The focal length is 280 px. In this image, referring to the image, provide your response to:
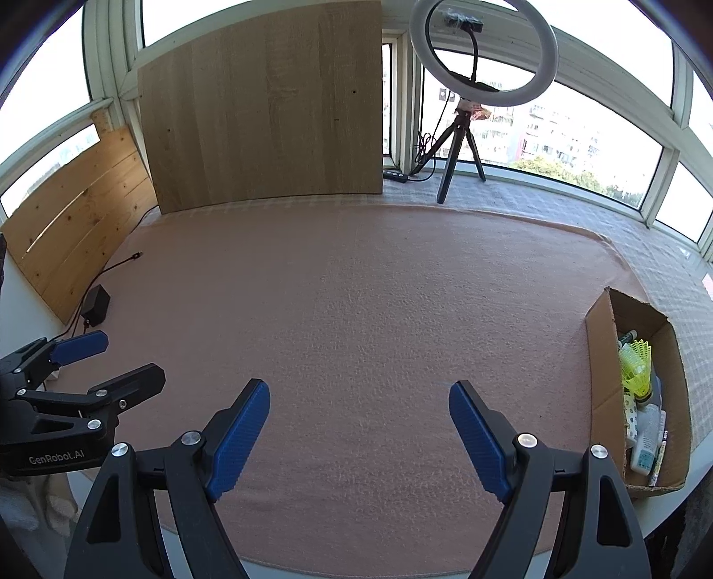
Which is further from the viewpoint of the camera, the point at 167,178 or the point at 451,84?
the point at 167,178

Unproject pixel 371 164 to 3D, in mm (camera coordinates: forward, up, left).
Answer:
(487, 240, -28)

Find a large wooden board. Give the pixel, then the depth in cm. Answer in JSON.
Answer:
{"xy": [268, 107], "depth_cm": 42.3}

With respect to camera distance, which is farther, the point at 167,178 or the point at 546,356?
the point at 167,178

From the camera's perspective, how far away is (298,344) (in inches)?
11.70

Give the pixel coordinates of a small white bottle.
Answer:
(644, 441)

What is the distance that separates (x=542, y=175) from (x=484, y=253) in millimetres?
461

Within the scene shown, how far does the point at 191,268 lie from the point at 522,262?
1.759 feet

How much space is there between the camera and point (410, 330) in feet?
0.99

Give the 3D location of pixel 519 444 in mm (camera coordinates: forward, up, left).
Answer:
(64, -47, -50)

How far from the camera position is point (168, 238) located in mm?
477

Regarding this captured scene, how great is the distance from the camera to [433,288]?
1.134 feet

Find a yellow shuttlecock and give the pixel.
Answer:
[636, 366]

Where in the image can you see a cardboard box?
[600, 352]

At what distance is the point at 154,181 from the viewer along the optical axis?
0.51m

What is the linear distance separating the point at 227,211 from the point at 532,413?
2.025 feet

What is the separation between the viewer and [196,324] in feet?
1.05

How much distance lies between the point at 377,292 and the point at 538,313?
0.730ft

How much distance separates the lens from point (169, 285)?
14.84 inches

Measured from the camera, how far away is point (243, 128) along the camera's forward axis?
447mm

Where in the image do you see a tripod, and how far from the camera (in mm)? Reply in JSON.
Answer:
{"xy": [462, 122], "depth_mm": 437}

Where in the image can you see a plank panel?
(76, 227)

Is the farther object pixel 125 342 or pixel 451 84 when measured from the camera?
pixel 451 84
